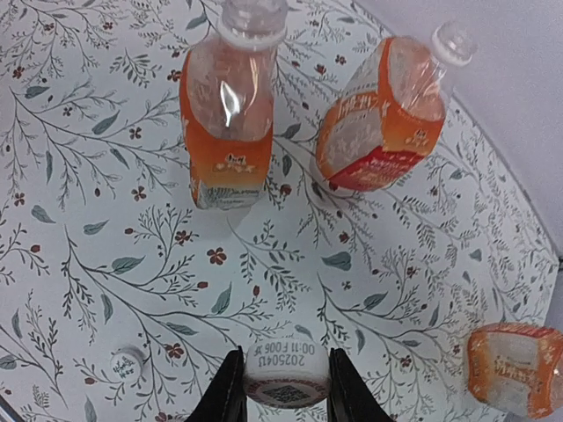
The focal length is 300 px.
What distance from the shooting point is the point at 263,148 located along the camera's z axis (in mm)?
149

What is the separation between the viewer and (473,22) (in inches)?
12.55

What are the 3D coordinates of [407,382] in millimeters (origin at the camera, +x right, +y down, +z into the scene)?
(147, 203, 290)

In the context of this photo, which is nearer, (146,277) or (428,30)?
(146,277)

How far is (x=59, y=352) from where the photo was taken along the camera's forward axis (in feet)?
0.655

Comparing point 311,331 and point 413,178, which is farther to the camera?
point 413,178

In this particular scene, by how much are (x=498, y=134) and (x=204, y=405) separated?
573 millimetres

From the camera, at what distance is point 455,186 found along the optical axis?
0.372 meters

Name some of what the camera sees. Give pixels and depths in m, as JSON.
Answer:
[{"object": "white bottle cap", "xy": [286, 380], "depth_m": 0.075}, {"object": "loose white cap", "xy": [127, 362], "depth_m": 0.218}, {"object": "floral tablecloth", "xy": [422, 264], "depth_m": 0.327}]

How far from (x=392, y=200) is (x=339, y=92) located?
0.146 m

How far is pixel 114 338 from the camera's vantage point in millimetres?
220

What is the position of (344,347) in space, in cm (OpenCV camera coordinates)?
(6.3, 14.1, 27.9)

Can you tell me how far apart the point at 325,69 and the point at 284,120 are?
10.2 centimetres

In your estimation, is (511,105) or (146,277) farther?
(511,105)

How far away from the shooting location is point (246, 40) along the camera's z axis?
0.113m

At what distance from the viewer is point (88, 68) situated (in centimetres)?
26.1

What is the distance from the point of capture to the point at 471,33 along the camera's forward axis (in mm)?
335

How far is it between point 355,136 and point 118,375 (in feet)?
0.959
